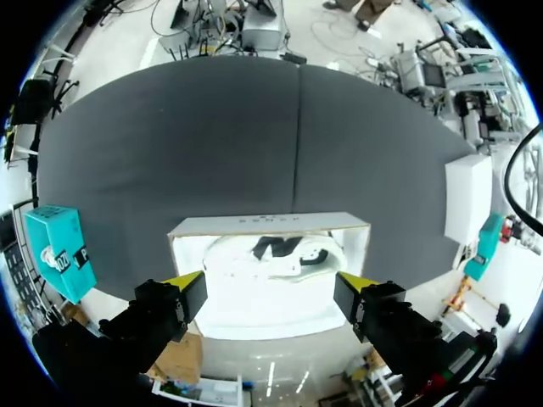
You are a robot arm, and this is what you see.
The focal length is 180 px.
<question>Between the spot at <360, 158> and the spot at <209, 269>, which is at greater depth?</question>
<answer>The more distant is the spot at <360, 158>.</answer>
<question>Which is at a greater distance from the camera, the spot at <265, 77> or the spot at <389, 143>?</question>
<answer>The spot at <389, 143> is the more distant one.</answer>
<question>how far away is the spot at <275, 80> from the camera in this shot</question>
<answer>The spot at <275, 80> sits about 0.325 m away.</answer>
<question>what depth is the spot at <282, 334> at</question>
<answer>That's 0.348 m.</answer>
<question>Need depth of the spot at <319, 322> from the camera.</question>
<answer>Close to 0.350 m.</answer>
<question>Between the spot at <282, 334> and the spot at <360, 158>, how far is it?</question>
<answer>Close to 0.460 m.</answer>
